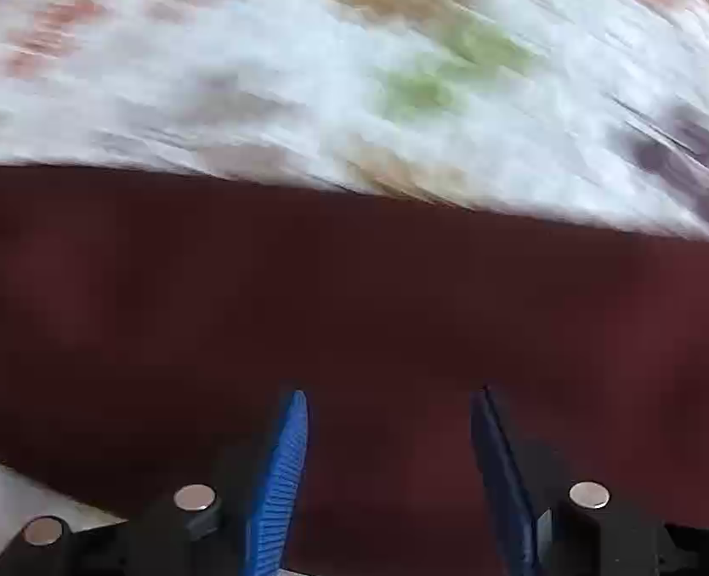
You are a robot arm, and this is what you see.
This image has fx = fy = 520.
Input: Please tell me whether the floral bedsheet near (473, 42) or the surface at (444, 300) is farther from the camera.
Output: floral bedsheet near (473, 42)
Input: I need to know which of the surface at (392, 362) and the surface at (141, 14) is farther from the camera.
Output: surface at (141, 14)
Input: How far is the floral bedsheet near (473, 42) to the surface at (592, 89), in meters? Digits only.
Output: 0.071
Input: what depth is the surface at (365, 62) at
(Unit: meters) Digits only.
Output: 0.262
